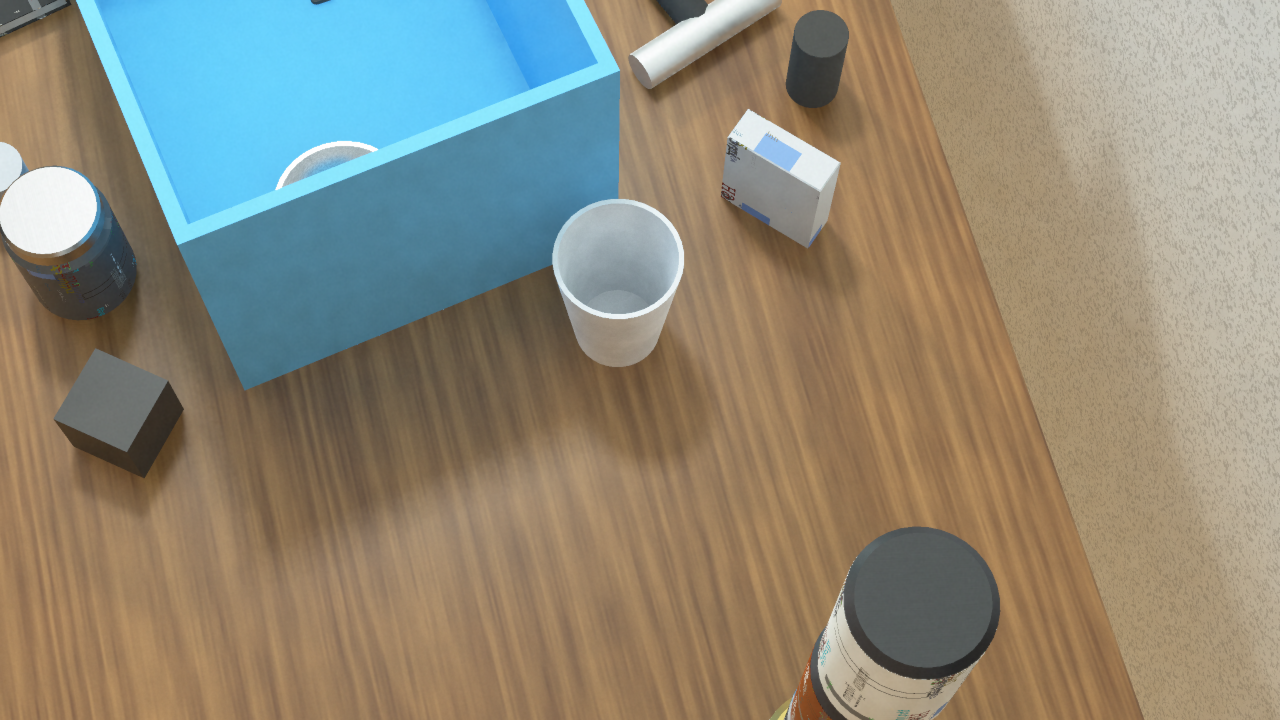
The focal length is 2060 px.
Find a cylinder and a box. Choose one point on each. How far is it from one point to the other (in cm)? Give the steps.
Cylinder: at (816, 58), depth ≈ 132.3 cm
Box: at (778, 178), depth ≈ 128.6 cm
Offset across the image ≈ 8.5 cm
Depth offset = 132.3 − 128.6 = 3.7 cm
Distance = √(offset across the image² + depth offset²) = √(8.5² + 3.7²) = 9.3 cm
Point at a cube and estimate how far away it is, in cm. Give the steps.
Location: (119, 413)
Edge pixels: (73, 386), (166, 439)
Span in pixels = √((166 − 73)² + (439 − 386)²) = 107 px
Physical span ≈ 6.7 cm
Distance from the camera = focal length × physical span ÷ span in pixels = 2060 × 6.7 ÷ 107 = 129.0 cm
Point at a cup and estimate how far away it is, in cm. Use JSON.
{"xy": [618, 278], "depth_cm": 131.6}
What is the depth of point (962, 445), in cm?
129.8
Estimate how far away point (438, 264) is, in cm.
126.4
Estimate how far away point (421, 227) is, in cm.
120.8
